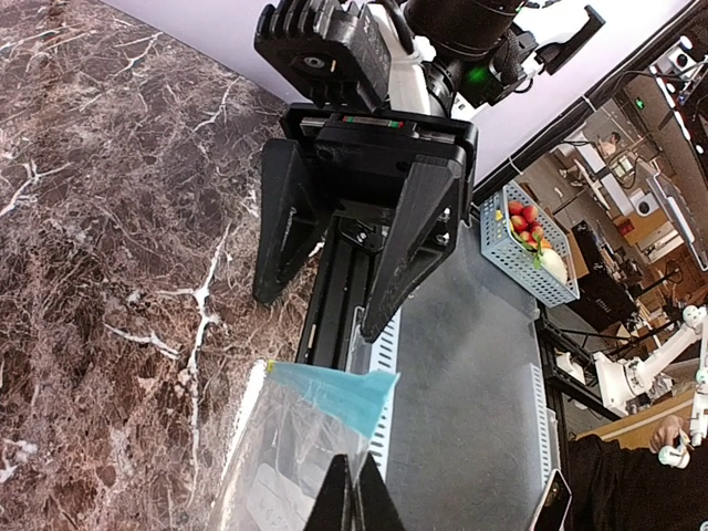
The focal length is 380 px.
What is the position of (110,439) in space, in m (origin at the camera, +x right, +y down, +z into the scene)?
(-0.180, 0.133, 0.232)

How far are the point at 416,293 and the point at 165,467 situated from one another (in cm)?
40.3

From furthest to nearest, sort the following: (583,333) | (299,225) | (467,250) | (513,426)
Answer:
(583,333) → (467,250) → (513,426) → (299,225)

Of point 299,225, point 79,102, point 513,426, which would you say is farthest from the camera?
point 513,426

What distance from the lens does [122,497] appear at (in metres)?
0.214

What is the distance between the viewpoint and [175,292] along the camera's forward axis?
332 millimetres

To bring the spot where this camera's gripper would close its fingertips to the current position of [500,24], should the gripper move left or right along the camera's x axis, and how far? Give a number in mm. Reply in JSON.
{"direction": "right", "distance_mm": 80}

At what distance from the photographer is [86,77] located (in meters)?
0.384

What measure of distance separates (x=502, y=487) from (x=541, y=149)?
0.603m

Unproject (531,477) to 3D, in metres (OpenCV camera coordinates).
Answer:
(0.294, 0.331, 0.483)

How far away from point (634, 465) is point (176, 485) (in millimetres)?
999

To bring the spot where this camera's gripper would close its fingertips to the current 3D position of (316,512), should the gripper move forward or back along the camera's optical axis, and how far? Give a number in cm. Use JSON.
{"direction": "back", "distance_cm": 2.8}

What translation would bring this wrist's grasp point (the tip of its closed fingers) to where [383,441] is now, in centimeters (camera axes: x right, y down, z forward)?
(4.0, 13.4, 28.6)

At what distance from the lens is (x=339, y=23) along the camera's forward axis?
0.102 m

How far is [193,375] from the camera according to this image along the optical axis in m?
0.302

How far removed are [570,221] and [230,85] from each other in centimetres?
381.9

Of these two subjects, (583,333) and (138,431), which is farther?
(583,333)

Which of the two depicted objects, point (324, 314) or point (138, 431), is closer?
point (138, 431)

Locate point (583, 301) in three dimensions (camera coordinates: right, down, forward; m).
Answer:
(2.229, 0.322, 3.048)

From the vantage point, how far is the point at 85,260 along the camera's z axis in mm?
290

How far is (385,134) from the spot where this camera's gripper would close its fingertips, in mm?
136

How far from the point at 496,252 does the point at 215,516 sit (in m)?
0.661

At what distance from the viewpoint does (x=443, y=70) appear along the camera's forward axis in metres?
0.197

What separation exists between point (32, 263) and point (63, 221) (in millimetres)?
54

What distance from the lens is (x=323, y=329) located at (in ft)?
1.361

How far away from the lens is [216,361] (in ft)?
1.058

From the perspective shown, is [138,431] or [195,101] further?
[195,101]
